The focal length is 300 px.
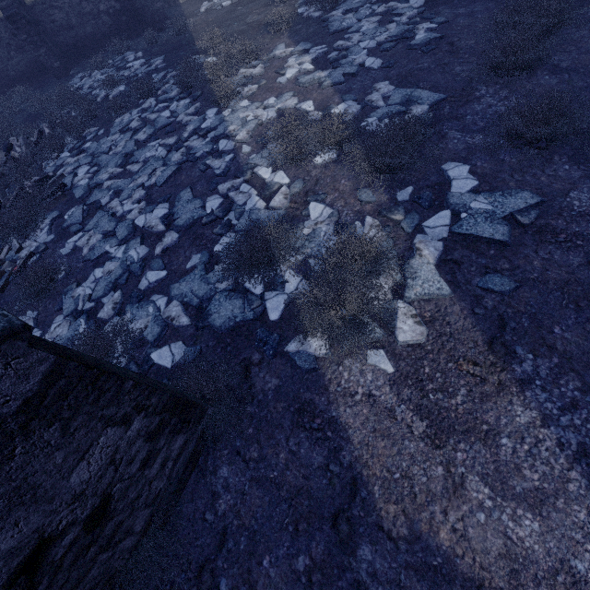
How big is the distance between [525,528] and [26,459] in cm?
331

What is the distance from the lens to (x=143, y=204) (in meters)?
5.78

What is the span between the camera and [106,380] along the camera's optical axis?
194 cm

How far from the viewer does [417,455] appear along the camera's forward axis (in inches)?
101

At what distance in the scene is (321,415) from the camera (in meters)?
2.96

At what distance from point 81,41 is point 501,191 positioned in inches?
742

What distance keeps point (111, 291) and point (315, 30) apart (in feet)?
29.1

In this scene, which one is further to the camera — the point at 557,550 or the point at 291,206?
the point at 291,206

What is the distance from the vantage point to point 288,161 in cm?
498

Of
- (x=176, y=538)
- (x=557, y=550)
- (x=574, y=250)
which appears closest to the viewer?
(x=557, y=550)

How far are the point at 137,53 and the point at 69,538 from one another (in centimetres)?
1624

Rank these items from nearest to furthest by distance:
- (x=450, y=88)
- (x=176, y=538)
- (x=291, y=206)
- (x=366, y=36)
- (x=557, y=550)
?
(x=557, y=550) → (x=176, y=538) → (x=291, y=206) → (x=450, y=88) → (x=366, y=36)

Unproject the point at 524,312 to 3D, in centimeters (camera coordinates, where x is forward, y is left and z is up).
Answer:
(295, -229, -18)

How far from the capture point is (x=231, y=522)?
2.68m

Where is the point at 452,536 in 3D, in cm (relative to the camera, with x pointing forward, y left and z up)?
(225, -120, -184)

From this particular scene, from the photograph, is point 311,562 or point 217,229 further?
point 217,229

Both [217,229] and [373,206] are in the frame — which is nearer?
[373,206]

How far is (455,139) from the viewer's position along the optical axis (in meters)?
4.49

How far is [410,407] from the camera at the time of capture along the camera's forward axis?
278 centimetres

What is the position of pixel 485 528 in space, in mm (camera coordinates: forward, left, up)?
(2225, -1436, -1762)

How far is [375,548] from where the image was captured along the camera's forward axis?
233 centimetres

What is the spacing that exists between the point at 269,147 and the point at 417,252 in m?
3.38

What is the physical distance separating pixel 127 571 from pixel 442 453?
280 centimetres
